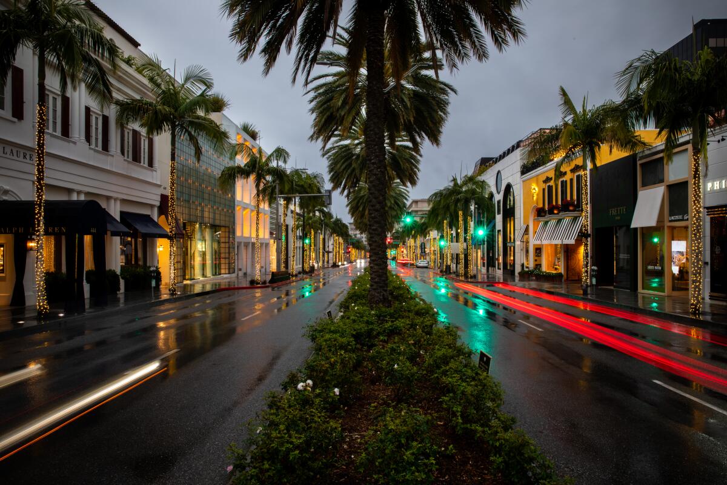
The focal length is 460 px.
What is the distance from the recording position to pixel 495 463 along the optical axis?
3.79 m

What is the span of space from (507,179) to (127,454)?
173ft

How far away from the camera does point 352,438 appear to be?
4.92 m

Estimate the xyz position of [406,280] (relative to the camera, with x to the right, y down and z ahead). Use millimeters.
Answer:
(3828, 3400, 40281)

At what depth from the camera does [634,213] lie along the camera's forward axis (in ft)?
91.2

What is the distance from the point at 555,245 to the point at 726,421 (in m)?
37.7

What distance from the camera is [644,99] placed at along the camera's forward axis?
16547mm

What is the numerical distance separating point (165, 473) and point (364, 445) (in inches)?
86.8

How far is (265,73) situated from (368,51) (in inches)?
126

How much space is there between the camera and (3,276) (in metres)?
20.5

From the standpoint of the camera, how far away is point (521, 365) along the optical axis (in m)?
9.80

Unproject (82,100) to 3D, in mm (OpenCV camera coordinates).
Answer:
(-15172, -7643, 24625)

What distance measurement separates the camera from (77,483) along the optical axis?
15.4ft

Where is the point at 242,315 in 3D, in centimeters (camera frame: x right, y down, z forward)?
(-482, 290, 1809)

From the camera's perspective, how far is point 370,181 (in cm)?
1173

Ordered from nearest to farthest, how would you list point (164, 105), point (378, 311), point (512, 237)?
point (378, 311)
point (164, 105)
point (512, 237)

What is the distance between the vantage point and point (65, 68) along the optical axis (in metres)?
19.4

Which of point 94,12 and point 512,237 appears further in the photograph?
point 512,237

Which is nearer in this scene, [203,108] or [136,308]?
[136,308]

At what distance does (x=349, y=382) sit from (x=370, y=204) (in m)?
6.59

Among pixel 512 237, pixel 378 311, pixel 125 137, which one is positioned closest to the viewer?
pixel 378 311

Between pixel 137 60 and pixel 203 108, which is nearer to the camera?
pixel 203 108

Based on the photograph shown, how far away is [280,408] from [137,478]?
65.9 inches
